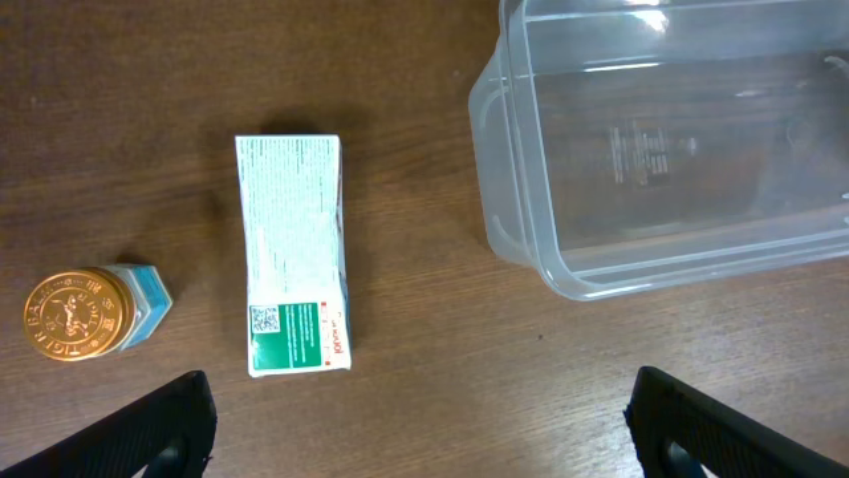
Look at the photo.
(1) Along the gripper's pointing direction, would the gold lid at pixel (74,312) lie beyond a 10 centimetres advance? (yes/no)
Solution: No.
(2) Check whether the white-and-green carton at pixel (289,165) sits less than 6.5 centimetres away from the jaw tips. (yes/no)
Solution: No.
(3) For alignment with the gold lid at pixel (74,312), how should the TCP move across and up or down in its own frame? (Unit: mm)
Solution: 146 millimetres to the left; 33 millimetres down.
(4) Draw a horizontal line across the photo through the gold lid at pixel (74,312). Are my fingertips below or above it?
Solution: Below.
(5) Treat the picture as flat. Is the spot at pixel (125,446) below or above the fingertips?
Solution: Below.
